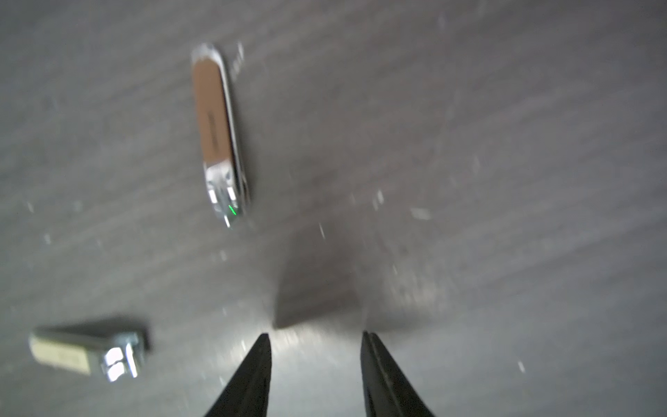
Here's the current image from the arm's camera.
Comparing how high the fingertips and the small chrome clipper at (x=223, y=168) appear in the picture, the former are lower.
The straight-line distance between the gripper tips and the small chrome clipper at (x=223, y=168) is 7.6 centimetres.
